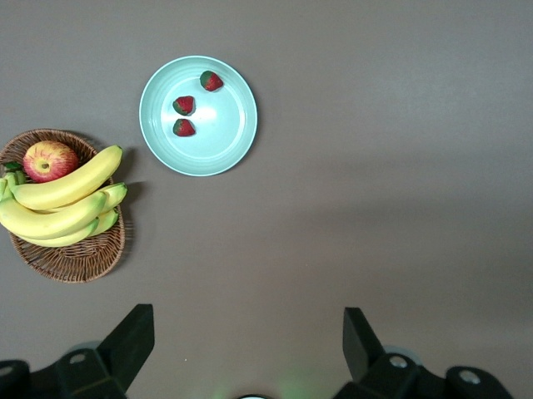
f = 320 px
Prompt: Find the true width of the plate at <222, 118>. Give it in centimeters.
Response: 19.8 cm

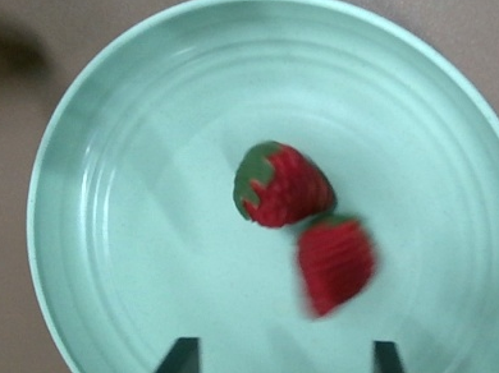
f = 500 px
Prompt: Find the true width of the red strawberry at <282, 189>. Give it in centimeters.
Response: 3.1 cm

